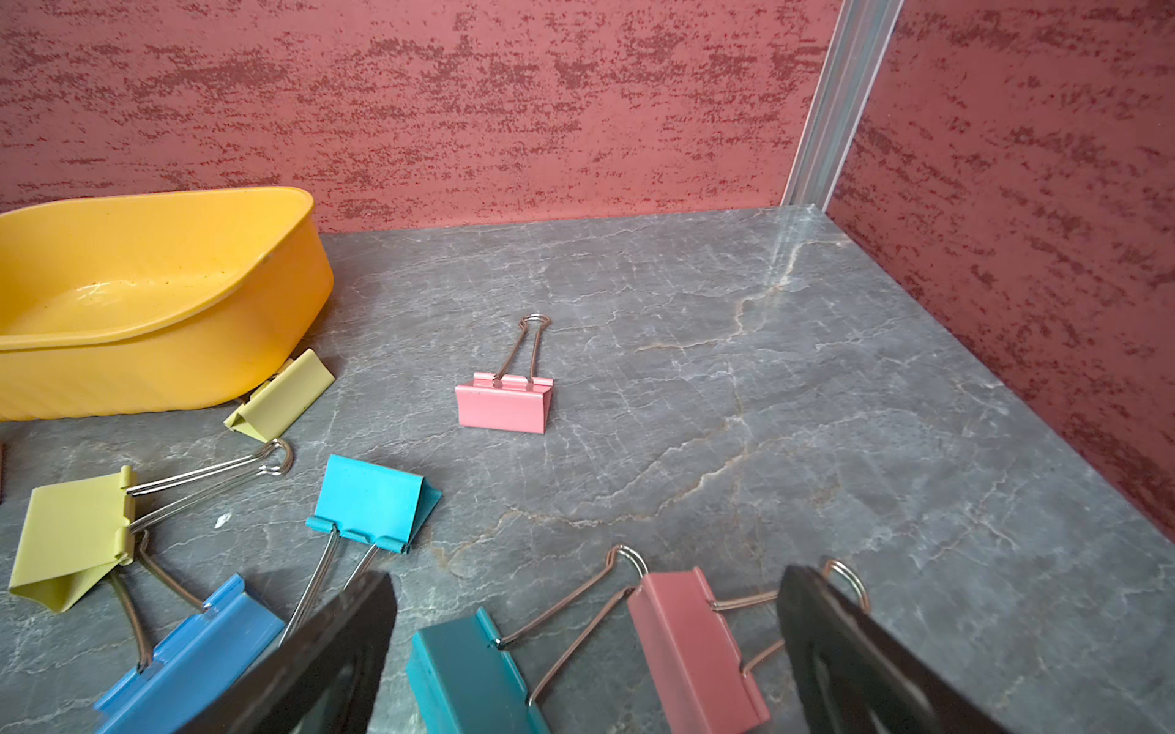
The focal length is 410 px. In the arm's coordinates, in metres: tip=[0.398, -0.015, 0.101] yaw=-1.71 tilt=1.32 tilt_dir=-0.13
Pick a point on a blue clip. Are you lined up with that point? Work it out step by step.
Blue clip: pixel (190, 653)
Spot straight below the gripper: (590, 700)
Gap right in the picture ~ -0.143 m
Gap up in the picture ~ 0.007 m
Picture right, in the arm's axes = (cos(yaw), sin(yaw)) = (cos(-1.71), sin(-1.71)) = (-0.139, -0.990)
Picture up, in the arm's axes = (-sin(yaw), cos(yaw)) = (0.990, -0.139)
Move = gap right * picture right + gap up * picture up = -0.143 * (-0.139, -0.990) + 0.007 * (0.990, -0.139) = (0.027, 0.141) m
New position = tip + move = (0.398, -0.015) + (0.027, 0.141) = (0.425, 0.126) m
Length of the move = sqrt(0.027**2 + 0.141**2) = 0.144 m
Lined up (within 0.02 m)? 0.144 >= 0.02, so no
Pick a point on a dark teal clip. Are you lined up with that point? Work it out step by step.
Dark teal clip: pixel (464, 681)
Spot straight below the gripper: (590, 700)
Gap right in the picture ~ -0.044 m
Gap up in the picture ~ 0.001 m
Picture right, in the arm's axes = (cos(yaw), sin(yaw)) = (cos(-1.71), sin(-1.71)) = (-0.139, -0.990)
Picture up, in the arm's axes = (-sin(yaw), cos(yaw)) = (0.990, -0.139)
Move = gap right * picture right + gap up * picture up = -0.044 * (-0.139, -0.990) + 0.001 * (0.990, -0.139) = (0.007, 0.043) m
New position = tip + move = (0.398, -0.015) + (0.007, 0.043) = (0.405, 0.028) m
Length of the move = sqrt(0.007**2 + 0.043**2) = 0.044 m
Lined up (within 0.02 m)? 0.044 >= 0.02, so no
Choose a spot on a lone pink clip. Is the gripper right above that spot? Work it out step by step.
Lone pink clip: pixel (505, 407)
Spot straight below the gripper: (590, 700)
Gap right in the picture ~ -0.046 m
Gap up in the picture ~ 0.119 m
Picture right, in the arm's axes = (cos(yaw), sin(yaw)) = (cos(-1.71), sin(-1.71)) = (-0.139, -0.990)
Picture up, in the arm's axes = (-sin(yaw), cos(yaw)) = (0.990, -0.139)
Move = gap right * picture right + gap up * picture up = -0.046 * (-0.139, -0.990) + 0.119 * (0.990, -0.139) = (0.124, 0.029) m
New position = tip + move = (0.398, -0.015) + (0.124, 0.029) = (0.522, 0.014) m
Length of the move = sqrt(0.124**2 + 0.029**2) = 0.127 m
Lined up (within 0.02 m)? 0.127 >= 0.02, so no
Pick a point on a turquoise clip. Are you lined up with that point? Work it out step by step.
Turquoise clip: pixel (371, 500)
Spot straight below the gripper: (590, 700)
Gap right in the picture ~ -0.101 m
Gap up in the picture ~ 0.066 m
Picture right, in the arm's axes = (cos(yaw), sin(yaw)) = (cos(-1.71), sin(-1.71)) = (-0.139, -0.990)
Picture up, in the arm's axes = (-sin(yaw), cos(yaw)) = (0.990, -0.139)
Move = gap right * picture right + gap up * picture up = -0.101 * (-0.139, -0.990) + 0.066 * (0.990, -0.139) = (0.079, 0.091) m
New position = tip + move = (0.398, -0.015) + (0.079, 0.091) = (0.477, 0.076) m
Length of the move = sqrt(0.079**2 + 0.091**2) = 0.121 m
Lined up (within 0.02 m)? 0.121 >= 0.02, so no
